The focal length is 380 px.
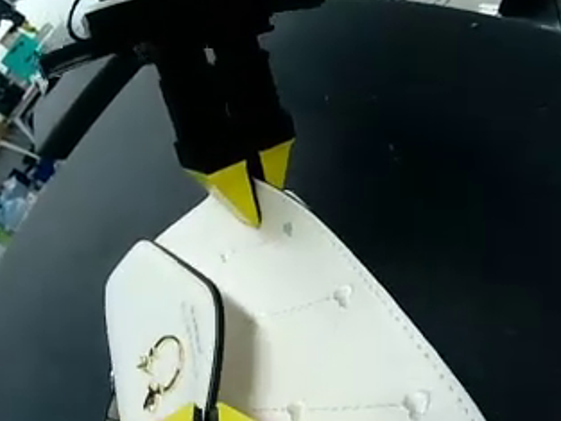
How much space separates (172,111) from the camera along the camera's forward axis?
155 millimetres

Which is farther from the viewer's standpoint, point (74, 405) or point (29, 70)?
point (29, 70)

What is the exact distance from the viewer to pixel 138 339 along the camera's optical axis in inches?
6.16

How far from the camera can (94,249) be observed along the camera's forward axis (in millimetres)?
349

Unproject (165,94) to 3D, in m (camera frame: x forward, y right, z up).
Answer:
(0.152, -0.047, 0.051)

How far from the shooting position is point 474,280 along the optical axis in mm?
149

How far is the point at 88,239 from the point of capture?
37.1 cm

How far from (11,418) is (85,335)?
0.159 meters

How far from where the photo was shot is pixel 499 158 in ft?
0.563

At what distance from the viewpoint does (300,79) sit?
30.3cm

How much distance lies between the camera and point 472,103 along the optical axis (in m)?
0.198

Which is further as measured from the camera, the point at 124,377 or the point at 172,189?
the point at 172,189

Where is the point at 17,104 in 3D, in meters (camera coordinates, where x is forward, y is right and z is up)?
(3.783, -3.150, 1.481)

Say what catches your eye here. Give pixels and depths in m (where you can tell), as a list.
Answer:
- bag (341, 368)
- gold clasp (156, 368): 0.138 m

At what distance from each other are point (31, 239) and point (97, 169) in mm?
185

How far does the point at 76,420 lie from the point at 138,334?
0.153 meters

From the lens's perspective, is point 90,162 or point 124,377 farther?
point 90,162

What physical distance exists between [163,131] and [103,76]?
0.688 m
